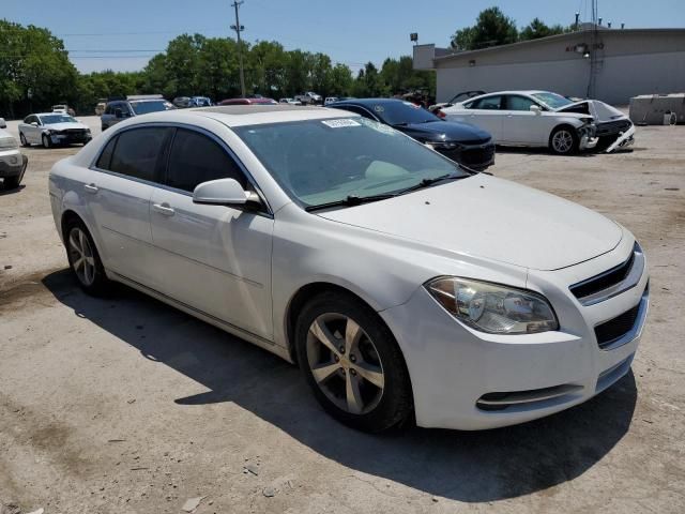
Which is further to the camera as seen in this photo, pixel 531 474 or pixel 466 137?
pixel 466 137

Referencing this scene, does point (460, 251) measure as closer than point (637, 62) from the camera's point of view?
Yes

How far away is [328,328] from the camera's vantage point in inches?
121

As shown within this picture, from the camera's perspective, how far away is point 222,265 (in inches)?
140

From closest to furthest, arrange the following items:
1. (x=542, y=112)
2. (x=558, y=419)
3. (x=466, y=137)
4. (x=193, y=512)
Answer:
(x=193, y=512) < (x=558, y=419) < (x=466, y=137) < (x=542, y=112)

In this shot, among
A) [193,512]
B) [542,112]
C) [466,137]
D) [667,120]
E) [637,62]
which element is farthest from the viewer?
[637,62]

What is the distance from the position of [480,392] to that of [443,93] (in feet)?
153

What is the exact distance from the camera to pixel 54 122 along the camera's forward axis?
77.9ft

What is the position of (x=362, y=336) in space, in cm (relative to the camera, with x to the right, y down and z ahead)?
(10, 39, 290)

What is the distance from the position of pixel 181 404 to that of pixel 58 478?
2.52ft

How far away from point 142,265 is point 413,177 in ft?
6.81

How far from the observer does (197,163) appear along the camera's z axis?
3.91 metres

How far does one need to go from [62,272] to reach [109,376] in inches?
110

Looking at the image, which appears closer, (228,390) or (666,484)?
(666,484)

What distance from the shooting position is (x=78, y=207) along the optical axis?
498cm

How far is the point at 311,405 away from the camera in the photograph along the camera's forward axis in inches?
132

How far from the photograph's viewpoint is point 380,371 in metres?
2.84

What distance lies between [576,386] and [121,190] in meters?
3.44

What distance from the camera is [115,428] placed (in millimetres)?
3209

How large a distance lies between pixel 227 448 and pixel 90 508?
0.66 meters

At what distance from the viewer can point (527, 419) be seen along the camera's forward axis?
262 cm

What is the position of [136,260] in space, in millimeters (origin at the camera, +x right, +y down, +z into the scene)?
(-1533, 28, 4410)

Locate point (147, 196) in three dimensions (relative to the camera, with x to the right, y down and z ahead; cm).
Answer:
(-138, -43, 418)
